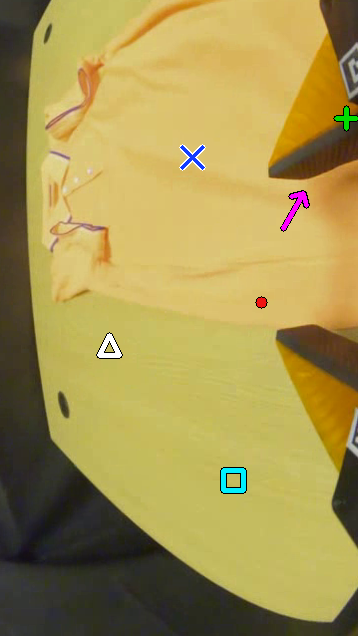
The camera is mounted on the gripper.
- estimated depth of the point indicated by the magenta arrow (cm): 19.2
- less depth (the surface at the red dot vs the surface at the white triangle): surface at the red dot
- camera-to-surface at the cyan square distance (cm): 27.7
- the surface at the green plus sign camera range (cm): 7.8
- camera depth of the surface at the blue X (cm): 25.5
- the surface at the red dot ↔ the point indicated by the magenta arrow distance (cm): 8.6
